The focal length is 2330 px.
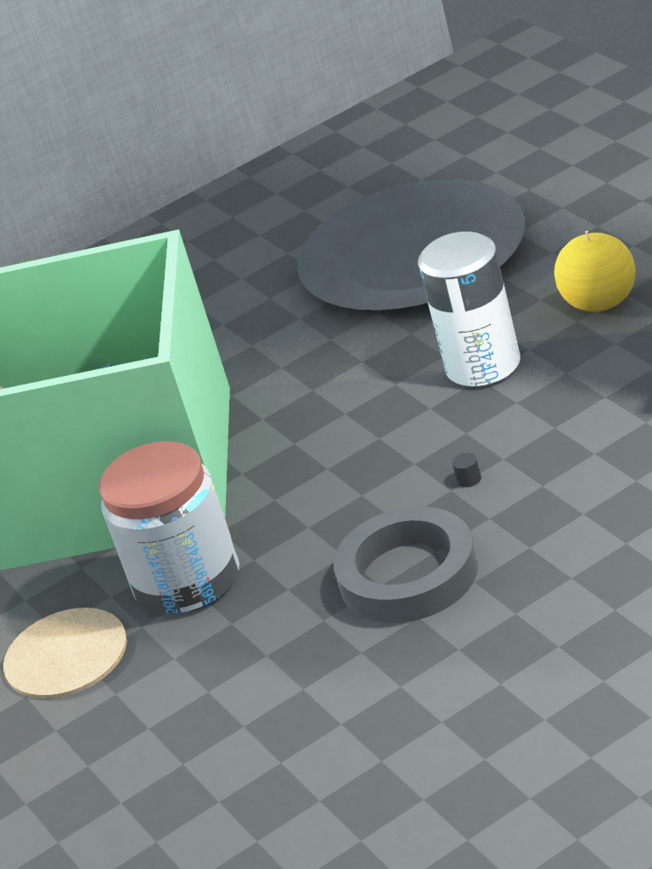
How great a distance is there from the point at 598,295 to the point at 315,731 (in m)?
0.518

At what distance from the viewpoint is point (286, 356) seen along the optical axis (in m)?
2.105

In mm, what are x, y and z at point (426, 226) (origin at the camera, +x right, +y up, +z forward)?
(96, 199, 2221)

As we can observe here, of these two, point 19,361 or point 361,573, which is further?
point 19,361

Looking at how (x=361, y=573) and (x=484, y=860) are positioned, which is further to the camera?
(x=361, y=573)

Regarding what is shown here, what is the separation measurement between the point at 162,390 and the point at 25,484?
14.8 cm

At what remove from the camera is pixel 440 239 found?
1.969m

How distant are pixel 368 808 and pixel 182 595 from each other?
0.923ft

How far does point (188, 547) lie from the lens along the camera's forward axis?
1806mm

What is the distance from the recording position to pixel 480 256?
1.932m

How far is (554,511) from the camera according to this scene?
183.9 cm

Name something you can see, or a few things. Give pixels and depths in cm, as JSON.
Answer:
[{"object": "can", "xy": [469, 309], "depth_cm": 194.4}]

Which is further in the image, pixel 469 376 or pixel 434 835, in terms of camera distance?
pixel 469 376

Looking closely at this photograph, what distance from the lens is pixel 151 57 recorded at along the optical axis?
8.235 ft

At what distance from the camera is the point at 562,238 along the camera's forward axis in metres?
2.154

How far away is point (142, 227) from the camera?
2.357 m

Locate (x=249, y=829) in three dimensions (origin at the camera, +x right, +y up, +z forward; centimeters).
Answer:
(-5.4, -27.8, 163.7)

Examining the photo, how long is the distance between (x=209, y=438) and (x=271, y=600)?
0.171 m
